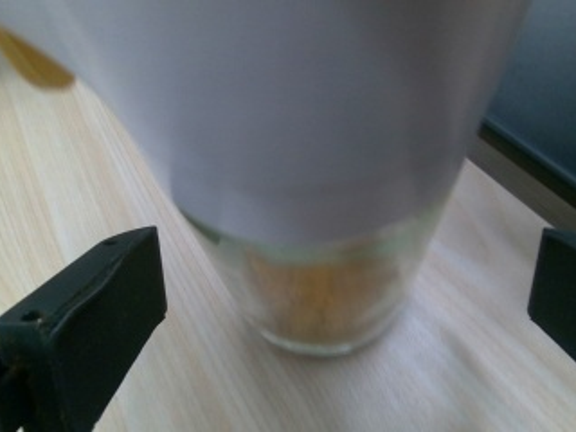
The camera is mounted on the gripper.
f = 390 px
Query: Camera-to-point <112, 288> range (cm)?
Result: 7.7 cm
Query: distance camera point <80, 375>
Use cm.
Result: 6.8 cm
Query: What's the distance from my viewpoint to point <141, 303> (cm)?
Result: 8.9 cm
Query: closer to camera: point <198, 373> or point <18, 112>?
Result: Point <198, 373>
Query: How much is the distance from point <80, 375> to point <198, 373> (cm)?
Result: 9.3 cm
Query: Find the depth of point <490, 373>. Use cm.
Result: 14.3 cm
